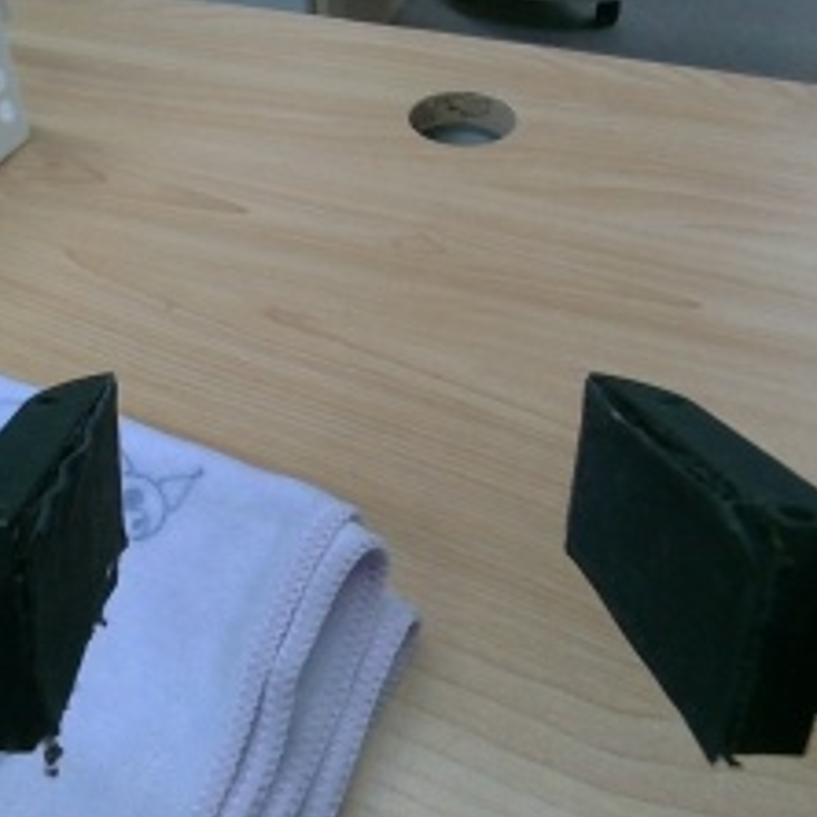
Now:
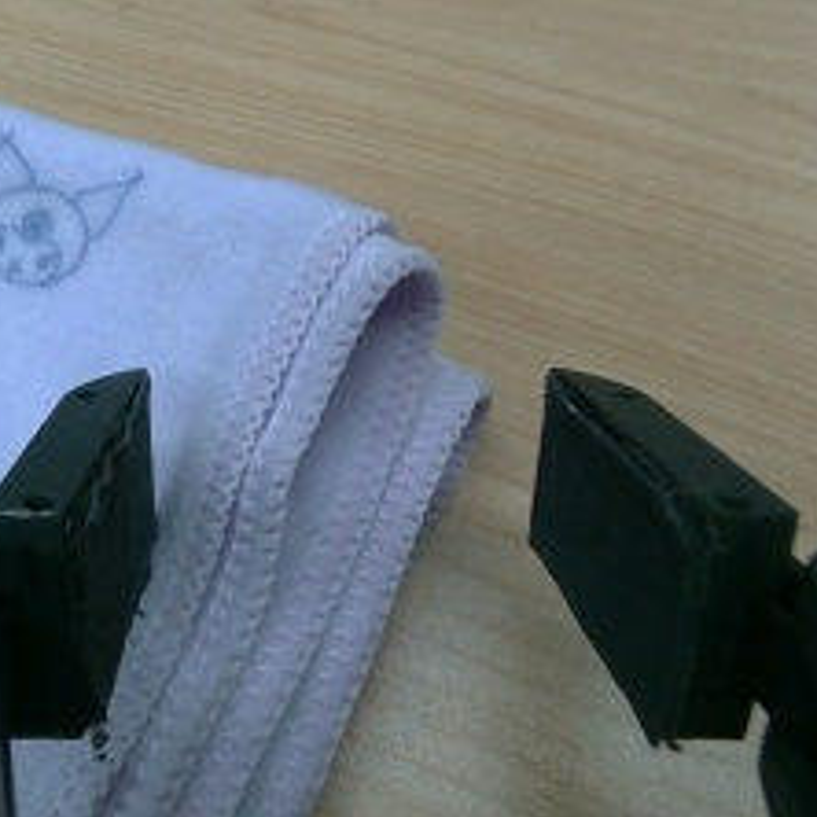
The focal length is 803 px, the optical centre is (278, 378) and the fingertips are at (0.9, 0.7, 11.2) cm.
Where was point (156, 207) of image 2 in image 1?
[211, 493]
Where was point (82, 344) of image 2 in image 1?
[163, 581]
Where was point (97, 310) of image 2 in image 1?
[172, 559]
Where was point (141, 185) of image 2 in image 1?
[202, 478]
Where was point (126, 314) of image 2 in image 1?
[191, 562]
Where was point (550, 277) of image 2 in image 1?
[463, 531]
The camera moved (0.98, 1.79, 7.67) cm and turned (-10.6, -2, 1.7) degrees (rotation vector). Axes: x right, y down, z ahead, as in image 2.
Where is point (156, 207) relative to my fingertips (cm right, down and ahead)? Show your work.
Match in image 1: (211, 493)
Lens distortion: small
With the camera's turn undone = (211, 493) rotated by (10.6, 2, -1.7) degrees = (241, 345)
Parallax in y = 345 - 207 = 138 px
Pixels from centre = 345 - 378 = -33 px
Depth = (focal length × move down - pixels from centre × move ahead) / parallax = (803 × 1.79 - (-33) × 7.67) / 138 = (1437.37 - (-253.11)) / 138 = 1690.48 / 138 = 12.2 cm
Right of the camera = (x - centre x) × depth / focal length = (156 - 278) × 12.2 / 803 = -1.9 cm
Down from the camera = (y - centre y) × depth / focal length = (207 - 378) × 12.2 / 803 = -2.6 cm
From the fingertips = (right, down, depth) - fingertips = (-1.9, -2.6, 12.2) - (0.9, 0.7, 11.2) = (-2.8, -3.3, 1.0) cm
If I closed now, would that point be between the fingertips? no
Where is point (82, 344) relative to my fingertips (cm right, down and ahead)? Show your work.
Match in image 1: (163, 581)
Lens distortion: small
With the camera's turn undone = (163, 581) rotated by (10.6, 2, -1.7) degrees = (198, 431)
Parallax in x = 198 - 82 = 116 px
Pixels from centre = 198 - 278 = -80 px
Depth = (focal length × move right - pixels from centre × move ahead) / parallax = (803 × 0.98 - (-80) × 7.67) / 116 = (786.94 - (-613.6)) / 116 = 1400.54 / 116 = 12.1 cm
Right of the camera = (x - centre x) × depth / focal length = (82 - 278) × 12.1 / 803 = -3.0 cm
Down from the camera = (y - centre y) × depth / focal length = (344 - 378) × 12.1 / 803 = -0.5 cm
From the fingertips = (right, down, depth) - fingertips = (-3.0, -0.5, 12.1) - (0.9, 0.7, 11.2) = (-3.9, -1.2, 0.9) cm
If I closed now, would that point be between the fingertips? maybe
